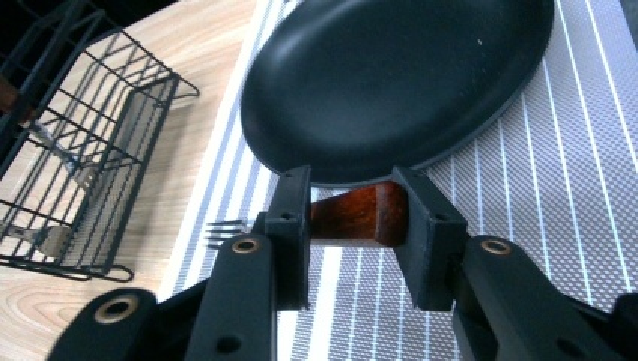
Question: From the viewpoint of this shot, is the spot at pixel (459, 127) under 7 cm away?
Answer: No.

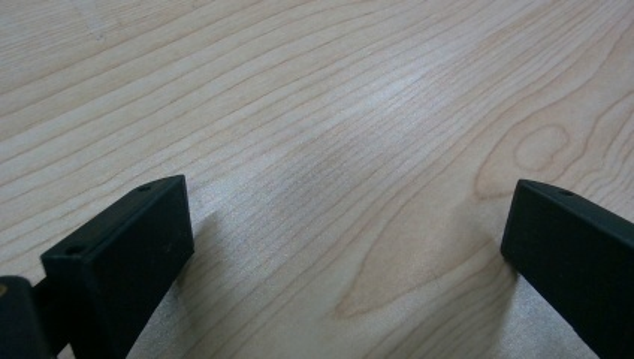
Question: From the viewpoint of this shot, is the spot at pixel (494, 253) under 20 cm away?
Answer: Yes.

